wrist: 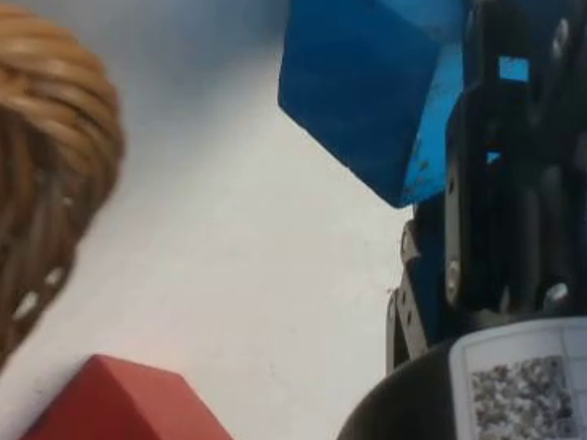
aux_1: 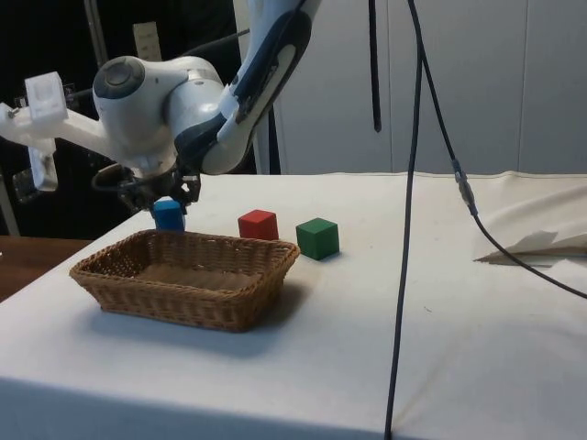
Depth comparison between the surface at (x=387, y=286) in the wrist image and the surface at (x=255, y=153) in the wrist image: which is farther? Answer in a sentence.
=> It's the surface at (x=387, y=286) in the wrist image.
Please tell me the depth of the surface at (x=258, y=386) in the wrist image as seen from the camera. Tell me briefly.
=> 40.3 cm from the camera.
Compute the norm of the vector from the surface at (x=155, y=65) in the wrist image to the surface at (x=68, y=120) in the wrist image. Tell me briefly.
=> Estimated: 9.7 cm.
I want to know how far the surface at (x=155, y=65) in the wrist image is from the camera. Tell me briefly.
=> Looks like 25.3 cm.
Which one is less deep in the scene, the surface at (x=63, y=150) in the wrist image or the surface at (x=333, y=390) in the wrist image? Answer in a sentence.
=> It's the surface at (x=63, y=150) in the wrist image.
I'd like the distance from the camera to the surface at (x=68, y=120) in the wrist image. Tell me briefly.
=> Looks like 15.9 cm.
